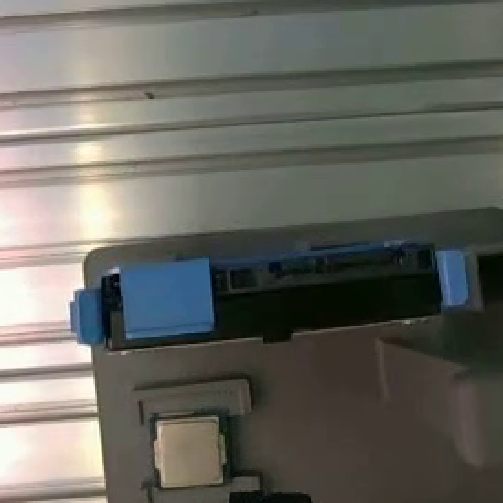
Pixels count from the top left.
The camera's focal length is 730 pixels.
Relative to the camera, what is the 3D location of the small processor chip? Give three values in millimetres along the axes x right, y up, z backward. [-15, -95, -347]
